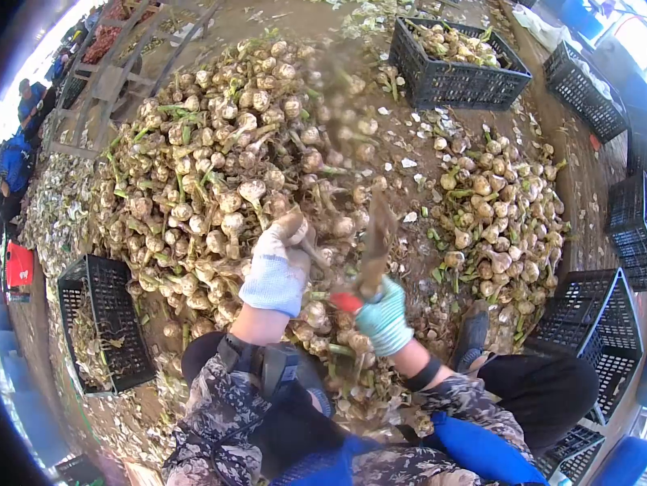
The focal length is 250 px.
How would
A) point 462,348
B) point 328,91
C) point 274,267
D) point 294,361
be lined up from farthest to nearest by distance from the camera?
point 328,91 → point 462,348 → point 274,267 → point 294,361

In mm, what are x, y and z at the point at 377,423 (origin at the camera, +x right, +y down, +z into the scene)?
(128, 471, 515)

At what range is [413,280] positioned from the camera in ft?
2.017

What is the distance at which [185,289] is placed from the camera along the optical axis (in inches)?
22.29

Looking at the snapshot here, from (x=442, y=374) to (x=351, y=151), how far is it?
0.595 metres

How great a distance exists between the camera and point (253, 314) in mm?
262

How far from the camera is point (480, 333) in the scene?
53.1 cm

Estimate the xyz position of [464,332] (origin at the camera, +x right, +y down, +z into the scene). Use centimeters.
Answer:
(36.3, 23.5, 54.5)

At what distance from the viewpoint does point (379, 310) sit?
0.947 ft

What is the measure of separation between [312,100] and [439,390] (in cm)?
73.8

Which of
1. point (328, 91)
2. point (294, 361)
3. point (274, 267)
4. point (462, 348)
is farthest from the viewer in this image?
point (328, 91)

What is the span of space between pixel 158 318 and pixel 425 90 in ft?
3.678

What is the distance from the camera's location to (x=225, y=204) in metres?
0.525

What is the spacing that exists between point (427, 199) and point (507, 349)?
534mm

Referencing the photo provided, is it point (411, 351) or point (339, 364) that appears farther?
point (339, 364)

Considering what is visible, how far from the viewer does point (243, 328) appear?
25.6 centimetres

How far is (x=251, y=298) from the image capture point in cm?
26.1

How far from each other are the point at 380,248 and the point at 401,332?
35.8 centimetres

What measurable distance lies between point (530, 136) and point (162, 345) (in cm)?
156.0

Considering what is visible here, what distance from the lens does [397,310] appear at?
30.0cm

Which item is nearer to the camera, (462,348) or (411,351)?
(411,351)

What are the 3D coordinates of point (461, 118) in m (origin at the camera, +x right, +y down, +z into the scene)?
(0.471, -0.447, 0.699)

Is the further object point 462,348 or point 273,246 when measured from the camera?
point 462,348
